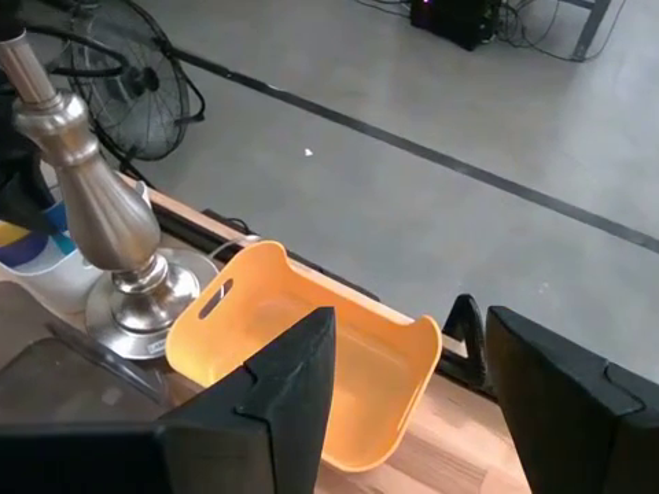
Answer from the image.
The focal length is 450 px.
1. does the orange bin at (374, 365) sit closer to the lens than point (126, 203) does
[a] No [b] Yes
[a] No
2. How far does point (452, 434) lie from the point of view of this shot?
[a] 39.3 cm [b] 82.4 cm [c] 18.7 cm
[a] 39.3 cm
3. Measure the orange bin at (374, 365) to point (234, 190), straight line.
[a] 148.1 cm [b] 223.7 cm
[a] 148.1 cm
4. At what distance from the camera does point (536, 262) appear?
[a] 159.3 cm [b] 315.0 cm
[a] 159.3 cm
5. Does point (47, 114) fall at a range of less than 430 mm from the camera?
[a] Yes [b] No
[a] Yes
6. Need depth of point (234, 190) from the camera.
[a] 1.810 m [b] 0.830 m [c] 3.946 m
[a] 1.810 m
